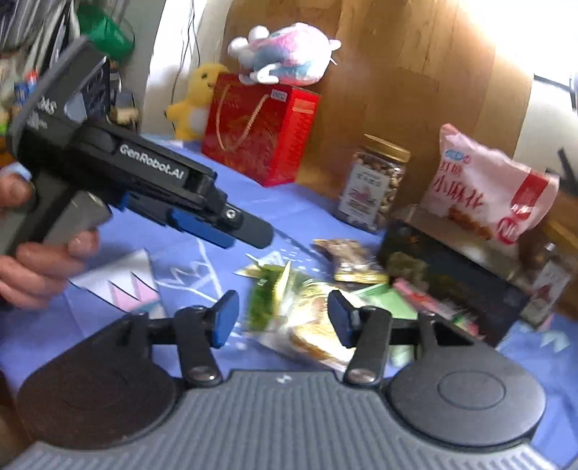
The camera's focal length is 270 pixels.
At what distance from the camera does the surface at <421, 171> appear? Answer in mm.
Depth: 442mm.
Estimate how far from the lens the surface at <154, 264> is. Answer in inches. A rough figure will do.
Close to 9in.
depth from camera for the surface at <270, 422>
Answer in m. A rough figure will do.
Its depth is about 0.04m.
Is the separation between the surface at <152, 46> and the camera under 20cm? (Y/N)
N.
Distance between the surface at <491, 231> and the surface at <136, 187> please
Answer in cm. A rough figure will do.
That's roughly 43cm.
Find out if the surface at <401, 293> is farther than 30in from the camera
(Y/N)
N.
